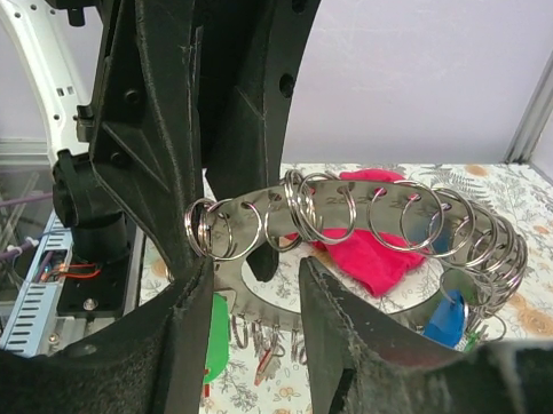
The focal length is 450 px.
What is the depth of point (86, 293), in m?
0.501
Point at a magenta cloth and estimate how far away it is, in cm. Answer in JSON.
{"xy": [378, 267], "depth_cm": 55.3}
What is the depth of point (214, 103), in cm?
19.8
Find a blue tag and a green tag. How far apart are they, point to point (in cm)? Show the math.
Blue tag: at (444, 329), depth ≈ 15.9 cm
Green tag: at (221, 324), depth ≈ 17.1 cm
Gap in the image plane ≈ 8.0 cm
Depth gap = 17.1 − 15.9 = 1.2 cm
Straight-line distance = √(gap in the image plane² + depth gap²) = √(8.0² + 1.2²) = 8.1 cm
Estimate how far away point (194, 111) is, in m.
0.163
